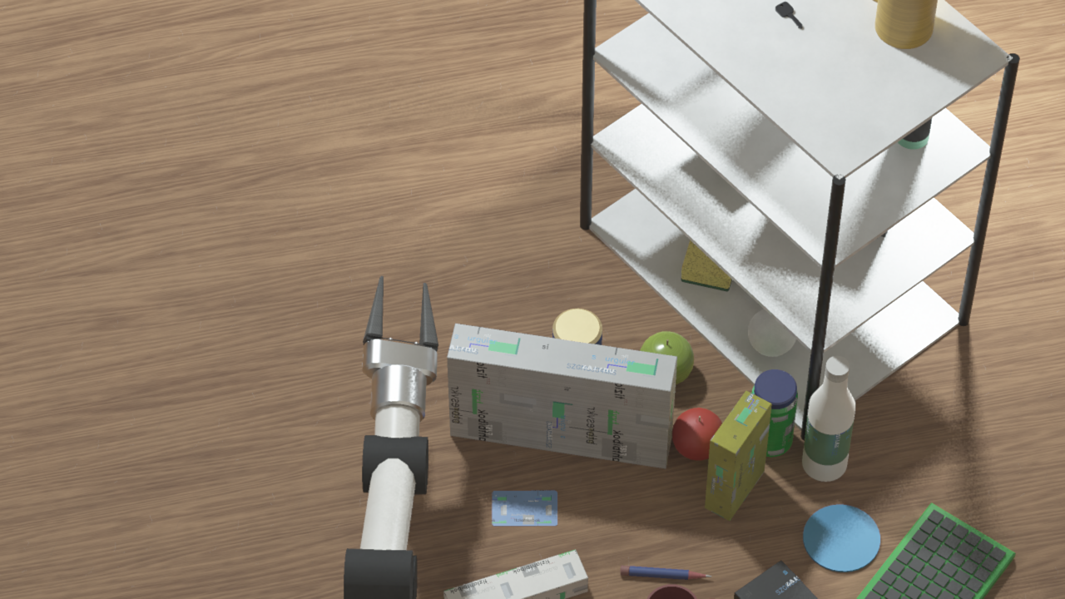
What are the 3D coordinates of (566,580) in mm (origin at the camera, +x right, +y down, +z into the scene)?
(43, 361, 4123)

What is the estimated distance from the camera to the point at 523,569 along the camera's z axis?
13.557ft

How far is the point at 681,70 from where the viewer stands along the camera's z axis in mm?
4164

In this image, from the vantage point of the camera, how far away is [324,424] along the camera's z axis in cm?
430.3

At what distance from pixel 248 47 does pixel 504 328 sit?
624mm

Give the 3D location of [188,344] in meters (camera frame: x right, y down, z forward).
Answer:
(-0.470, 0.061, 4.379)

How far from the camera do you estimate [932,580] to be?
4.147 m

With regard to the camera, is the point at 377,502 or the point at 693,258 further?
the point at 693,258

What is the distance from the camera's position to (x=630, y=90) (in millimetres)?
4146

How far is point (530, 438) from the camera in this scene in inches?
167.72

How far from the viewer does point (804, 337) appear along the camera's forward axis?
4.149 metres

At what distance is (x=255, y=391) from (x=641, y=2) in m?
0.790

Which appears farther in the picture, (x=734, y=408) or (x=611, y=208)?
(x=611, y=208)

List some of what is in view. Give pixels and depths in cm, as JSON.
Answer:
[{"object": "box", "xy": [737, 455], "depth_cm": 409.1}, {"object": "marker", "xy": [660, 572], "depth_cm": 415.7}]

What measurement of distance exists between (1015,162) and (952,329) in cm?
30.9

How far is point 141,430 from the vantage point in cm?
429.8

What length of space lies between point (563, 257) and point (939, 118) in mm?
615

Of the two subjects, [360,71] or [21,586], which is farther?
[360,71]
